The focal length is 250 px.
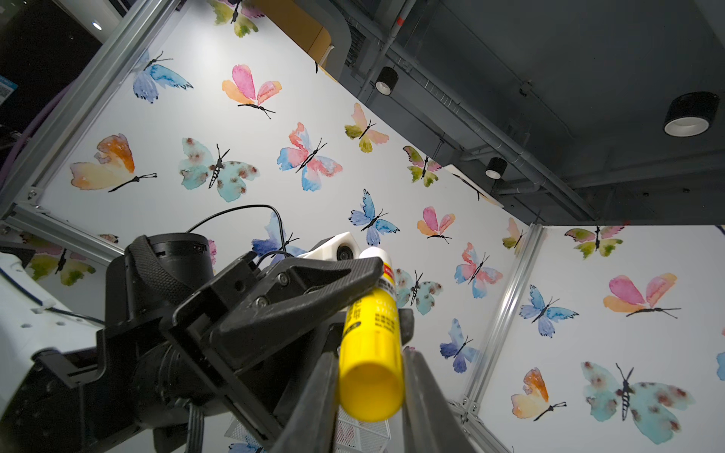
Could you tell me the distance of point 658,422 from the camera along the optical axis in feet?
1.386

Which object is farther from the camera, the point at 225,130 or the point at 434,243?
the point at 434,243

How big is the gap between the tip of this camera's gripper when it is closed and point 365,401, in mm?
17

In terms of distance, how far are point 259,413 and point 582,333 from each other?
2.357 feet

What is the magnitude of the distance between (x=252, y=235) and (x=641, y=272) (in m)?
0.833

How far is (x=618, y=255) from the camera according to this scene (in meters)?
0.574

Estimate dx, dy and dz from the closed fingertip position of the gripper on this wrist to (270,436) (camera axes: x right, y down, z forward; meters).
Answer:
(-0.045, 0.042, 0.024)

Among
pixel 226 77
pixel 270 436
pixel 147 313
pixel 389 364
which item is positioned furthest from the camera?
pixel 226 77

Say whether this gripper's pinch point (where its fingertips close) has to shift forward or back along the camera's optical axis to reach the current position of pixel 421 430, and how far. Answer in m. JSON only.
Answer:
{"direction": "back", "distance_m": 0.035}

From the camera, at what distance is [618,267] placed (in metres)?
0.564

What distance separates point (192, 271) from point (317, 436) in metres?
0.172

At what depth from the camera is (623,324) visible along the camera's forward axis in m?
0.514

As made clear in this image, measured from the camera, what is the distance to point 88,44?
51.2 centimetres

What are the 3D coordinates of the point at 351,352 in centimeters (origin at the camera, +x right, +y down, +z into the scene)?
(-0.4, 3.8, 8.2)

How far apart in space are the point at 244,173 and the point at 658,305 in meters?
0.869

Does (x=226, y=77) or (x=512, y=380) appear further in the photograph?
(x=512, y=380)

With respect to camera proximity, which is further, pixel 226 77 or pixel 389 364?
pixel 226 77

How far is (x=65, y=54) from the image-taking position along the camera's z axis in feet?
1.618

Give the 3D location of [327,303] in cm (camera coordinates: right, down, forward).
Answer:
(-1.6, 3.2, 10.9)

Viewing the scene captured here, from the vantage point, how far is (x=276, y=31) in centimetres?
57.4

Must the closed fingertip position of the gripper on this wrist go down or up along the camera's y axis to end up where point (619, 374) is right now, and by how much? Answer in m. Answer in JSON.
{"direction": "down", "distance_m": 0.219}

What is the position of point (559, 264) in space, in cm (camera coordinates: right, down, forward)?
(52.4, 9.9, 68.1)

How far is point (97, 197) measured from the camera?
462 millimetres

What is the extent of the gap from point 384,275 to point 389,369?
48 mm

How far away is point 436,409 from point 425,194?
2.224 feet

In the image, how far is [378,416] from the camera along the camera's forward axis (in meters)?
0.080

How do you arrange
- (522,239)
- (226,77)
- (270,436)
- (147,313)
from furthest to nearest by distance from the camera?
(522,239) → (226,77) → (147,313) → (270,436)
